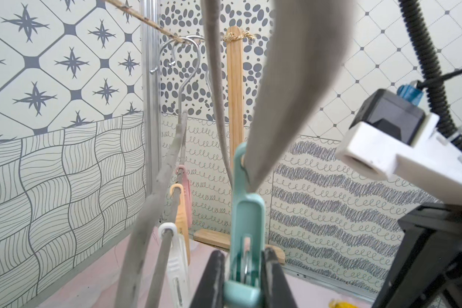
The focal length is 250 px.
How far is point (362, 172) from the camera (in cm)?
16.6
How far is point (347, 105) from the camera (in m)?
0.48
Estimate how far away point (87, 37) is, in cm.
48.5
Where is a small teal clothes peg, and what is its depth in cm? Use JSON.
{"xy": [243, 285], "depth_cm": 7.4}
